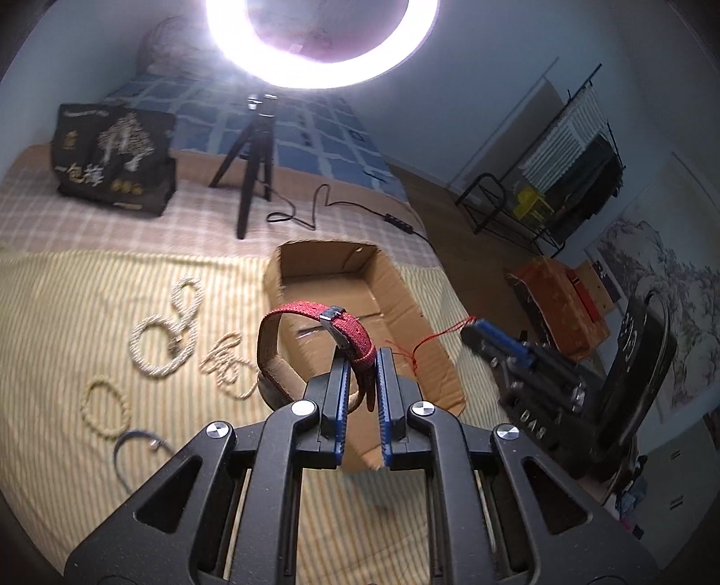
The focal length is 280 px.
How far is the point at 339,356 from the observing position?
0.110 metres

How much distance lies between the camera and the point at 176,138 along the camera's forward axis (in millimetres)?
435

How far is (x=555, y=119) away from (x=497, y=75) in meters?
0.490

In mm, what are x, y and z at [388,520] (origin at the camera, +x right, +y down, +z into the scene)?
(31, 263, 224)

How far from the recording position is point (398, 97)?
1.435 meters

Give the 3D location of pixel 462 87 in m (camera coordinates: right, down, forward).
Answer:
(0.671, -1.296, 1.394)

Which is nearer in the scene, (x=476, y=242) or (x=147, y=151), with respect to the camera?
(x=147, y=151)

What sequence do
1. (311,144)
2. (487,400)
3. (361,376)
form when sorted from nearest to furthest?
(361,376)
(487,400)
(311,144)

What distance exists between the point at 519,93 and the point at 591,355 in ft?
6.008

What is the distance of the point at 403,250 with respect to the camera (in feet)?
1.813

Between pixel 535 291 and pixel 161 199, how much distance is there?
1794 millimetres

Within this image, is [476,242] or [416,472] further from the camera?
[476,242]

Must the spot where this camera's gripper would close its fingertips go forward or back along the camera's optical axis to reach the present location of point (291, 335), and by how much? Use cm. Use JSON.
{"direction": "forward", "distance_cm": 13.1}

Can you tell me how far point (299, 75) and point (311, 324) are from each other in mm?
310

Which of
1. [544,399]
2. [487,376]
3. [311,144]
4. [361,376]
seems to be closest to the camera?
[361,376]

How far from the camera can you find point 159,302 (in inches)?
9.86

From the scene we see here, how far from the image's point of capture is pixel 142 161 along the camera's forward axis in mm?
248

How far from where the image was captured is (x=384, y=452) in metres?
0.071

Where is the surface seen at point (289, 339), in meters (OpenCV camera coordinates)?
(-0.072, 0.056, 0.272)

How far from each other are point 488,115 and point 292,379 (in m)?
2.169

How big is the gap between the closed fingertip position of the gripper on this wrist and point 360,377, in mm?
20

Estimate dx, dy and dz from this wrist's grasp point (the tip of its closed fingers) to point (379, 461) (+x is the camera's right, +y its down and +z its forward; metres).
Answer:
(0.018, 0.136, 0.097)

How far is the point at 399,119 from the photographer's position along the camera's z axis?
5.152 ft

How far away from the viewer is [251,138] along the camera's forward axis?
12.22 inches

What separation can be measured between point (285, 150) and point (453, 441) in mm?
702

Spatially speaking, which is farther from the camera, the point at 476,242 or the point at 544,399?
the point at 476,242

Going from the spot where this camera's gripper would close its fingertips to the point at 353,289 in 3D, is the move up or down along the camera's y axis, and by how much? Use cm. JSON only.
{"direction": "up", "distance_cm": 2.8}
